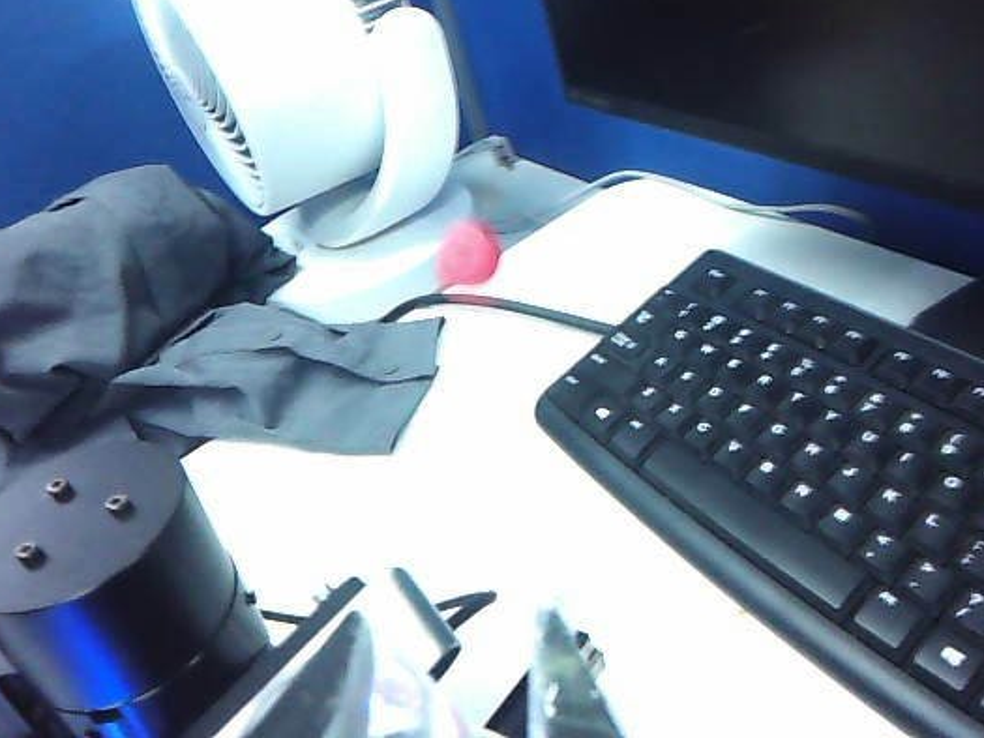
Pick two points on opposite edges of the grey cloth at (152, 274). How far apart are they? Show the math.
Real span: about 19.2 cm
Edges: (133, 168), (185, 450)
Apparent span = sqrt((185 - 133)^2 + (450 - 168)^2) = 287 px
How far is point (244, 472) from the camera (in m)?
0.486
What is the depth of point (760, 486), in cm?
37.2
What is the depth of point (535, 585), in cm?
38.5
